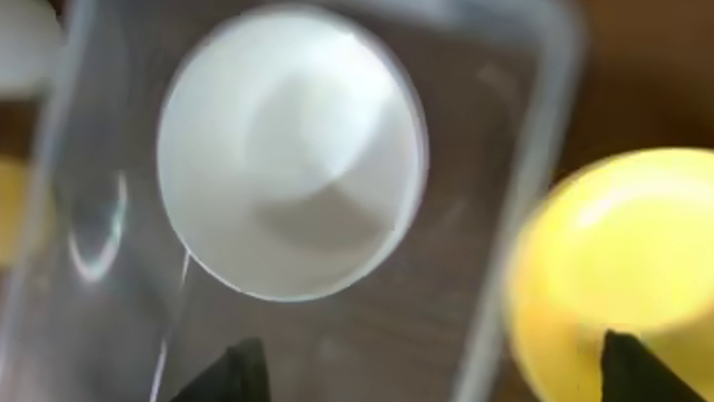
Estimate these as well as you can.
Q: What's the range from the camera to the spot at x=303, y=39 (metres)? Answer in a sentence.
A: The spot at x=303, y=39 is at a depth of 0.258 m.
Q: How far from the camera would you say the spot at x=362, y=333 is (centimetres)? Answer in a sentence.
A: Measured from the camera, the spot at x=362, y=333 is 31.5 cm away.
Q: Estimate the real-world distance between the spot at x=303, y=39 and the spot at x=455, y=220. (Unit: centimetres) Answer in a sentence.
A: Between the spot at x=303, y=39 and the spot at x=455, y=220, the distance is 10.8 cm.
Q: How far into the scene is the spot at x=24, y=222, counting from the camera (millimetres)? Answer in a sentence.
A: The camera sees the spot at x=24, y=222 at a depth of 371 mm.
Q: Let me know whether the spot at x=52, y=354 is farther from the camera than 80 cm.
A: no
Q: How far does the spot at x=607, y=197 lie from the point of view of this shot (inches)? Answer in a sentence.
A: The estimated depth of the spot at x=607, y=197 from the camera is 10.3 in.
